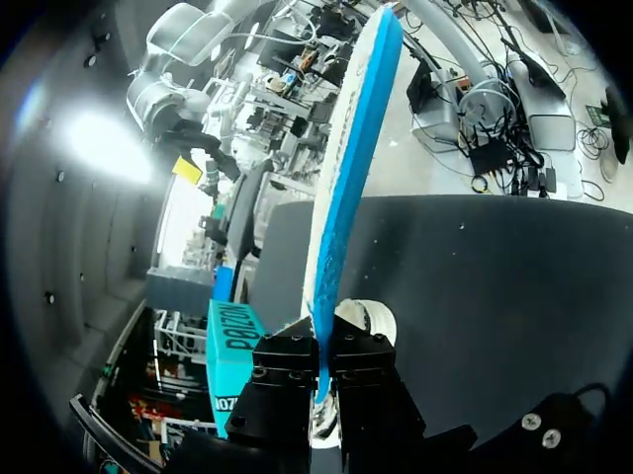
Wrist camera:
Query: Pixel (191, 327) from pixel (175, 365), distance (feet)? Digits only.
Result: 3.2
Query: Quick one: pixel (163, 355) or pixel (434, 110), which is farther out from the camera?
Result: pixel (163, 355)
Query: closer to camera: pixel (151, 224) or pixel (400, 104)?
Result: pixel (400, 104)
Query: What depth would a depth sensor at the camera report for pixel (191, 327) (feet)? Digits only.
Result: 10.4
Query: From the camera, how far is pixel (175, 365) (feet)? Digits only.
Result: 9.3
